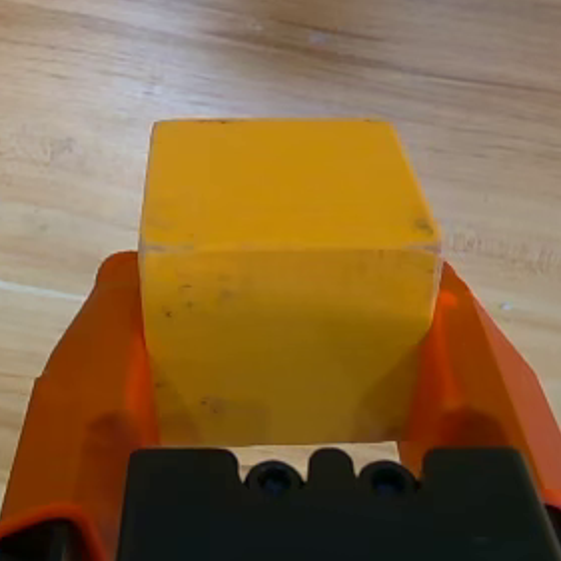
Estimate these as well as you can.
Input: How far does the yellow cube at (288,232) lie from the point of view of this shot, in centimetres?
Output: 11.0 cm
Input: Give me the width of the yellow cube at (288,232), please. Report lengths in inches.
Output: 1.7 in
